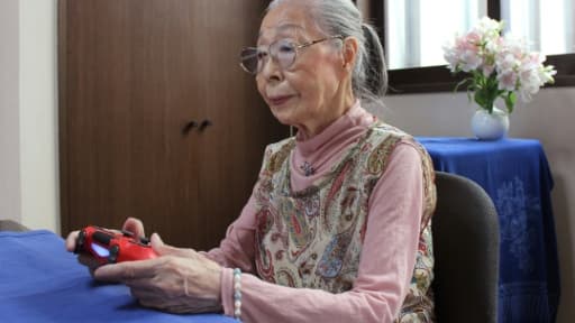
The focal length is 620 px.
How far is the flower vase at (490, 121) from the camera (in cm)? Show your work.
Edges: (471, 123), (509, 123)
True span ≈ 13.3 cm
Span in pixels = 509 - 471 = 38 px
Distance from the camera = focal length × true span / span in pixels = 620 × 13.3 / 38 = 217.0 cm
